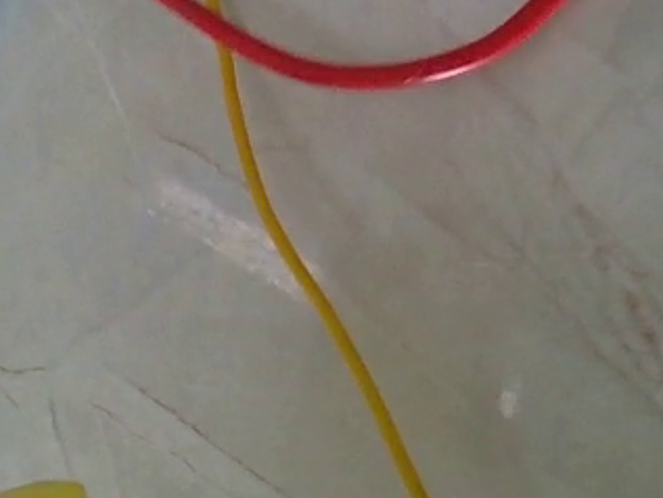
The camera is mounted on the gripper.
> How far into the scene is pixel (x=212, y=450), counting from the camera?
0.123 m.
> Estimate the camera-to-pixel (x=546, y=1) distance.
About 0.090 m.
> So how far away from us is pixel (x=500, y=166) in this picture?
Maybe 0.096 m.
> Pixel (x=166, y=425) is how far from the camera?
The camera is 0.126 m from pixel (x=166, y=425).
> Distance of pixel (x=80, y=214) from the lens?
About 0.124 m.
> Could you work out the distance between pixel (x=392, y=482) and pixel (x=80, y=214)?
The distance is about 0.059 m.
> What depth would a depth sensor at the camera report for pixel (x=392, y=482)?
0.111 m or so.
